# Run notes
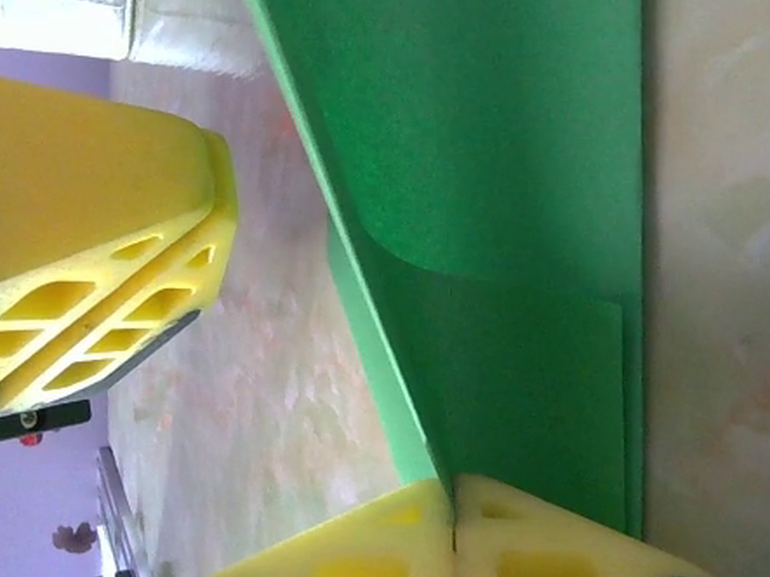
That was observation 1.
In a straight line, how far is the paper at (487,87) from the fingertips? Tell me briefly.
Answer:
About 5.7cm.
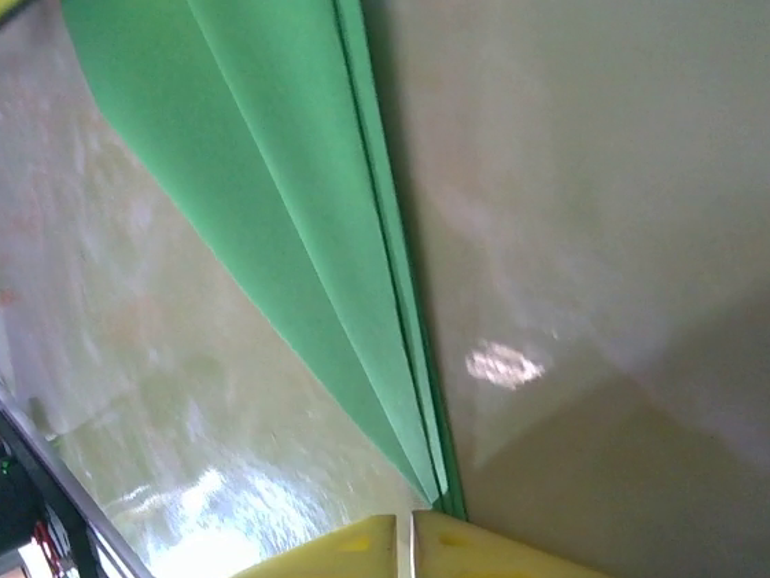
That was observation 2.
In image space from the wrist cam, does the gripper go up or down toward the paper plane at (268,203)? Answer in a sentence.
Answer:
Move up in the image.
